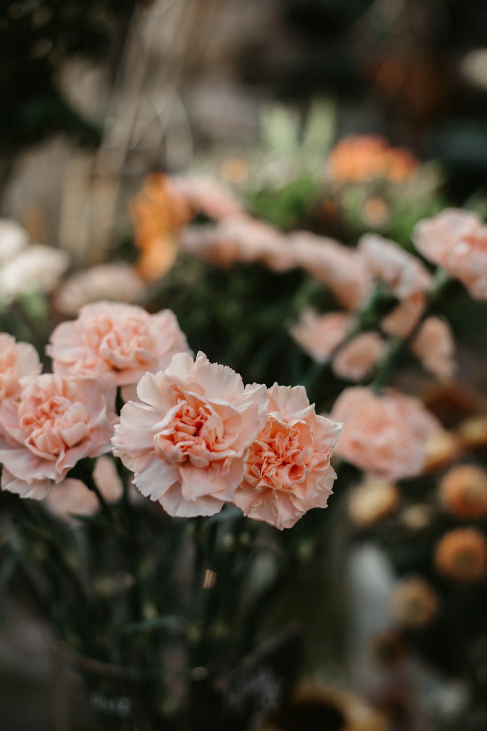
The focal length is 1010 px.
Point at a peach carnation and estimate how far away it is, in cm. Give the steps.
Location: (190, 434)
Edges: (162, 506), (219, 365)
Size in pixels = √((219 − 162)² + (506 − 365)²) = 152 px
Actual size ≈ 6.6 cm
Distance from the camera = focal length × actual size ÷ size in pixels = 1010 × 6.6 ÷ 152 = 43.9 cm
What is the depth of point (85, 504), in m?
0.561
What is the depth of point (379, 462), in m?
0.525
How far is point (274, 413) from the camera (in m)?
0.441
